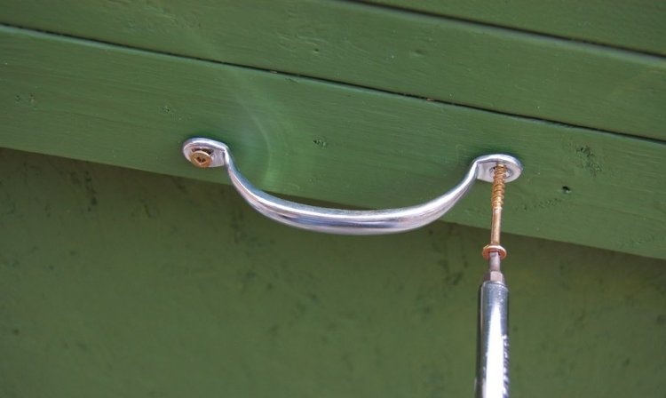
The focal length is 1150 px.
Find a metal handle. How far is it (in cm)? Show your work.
Pixel: (340, 215)
Edge pixels: (183, 154), (516, 178)
Size in the image = √((516 - 183)² + (178 - 154)²) = 334 px
True size ≈ 11.8 cm
Distance from the camera = focal length · true size / size in the image = 1150 · 11.8 / 334 = 40.6 cm
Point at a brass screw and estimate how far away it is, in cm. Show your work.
Pixel: (496, 213)
Edge pixels: (489, 258), (500, 164)
Size in the image = √((500 - 489)² + (258 - 164)²) = 95 px
True size ≈ 3.4 cm
Distance from the camera = focal length · true size / size in the image = 1150 · 3.4 / 95 = 41.2 cm
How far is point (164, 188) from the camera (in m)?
0.496
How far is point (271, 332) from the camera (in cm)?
53.4
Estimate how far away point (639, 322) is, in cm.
51.6
